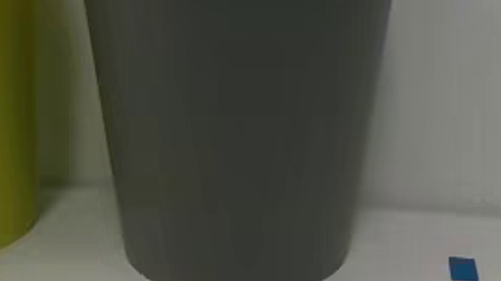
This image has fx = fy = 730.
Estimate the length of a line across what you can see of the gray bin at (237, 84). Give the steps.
Physical size ≈ 16.9 cm
Edge pixels: (98, 91), (374, 102)
Apparent size = √((374 − 98)² + (102 − 91)²) = 276 px
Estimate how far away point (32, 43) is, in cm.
49.8
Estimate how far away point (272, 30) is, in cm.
38.7
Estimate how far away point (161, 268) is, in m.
0.47
